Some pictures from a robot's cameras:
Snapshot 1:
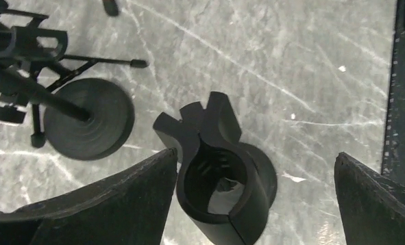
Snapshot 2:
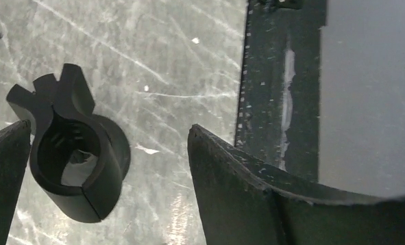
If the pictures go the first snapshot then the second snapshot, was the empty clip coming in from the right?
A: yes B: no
A
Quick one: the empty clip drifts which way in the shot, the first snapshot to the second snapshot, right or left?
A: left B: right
A
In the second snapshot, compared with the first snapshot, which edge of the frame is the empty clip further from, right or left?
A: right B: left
A
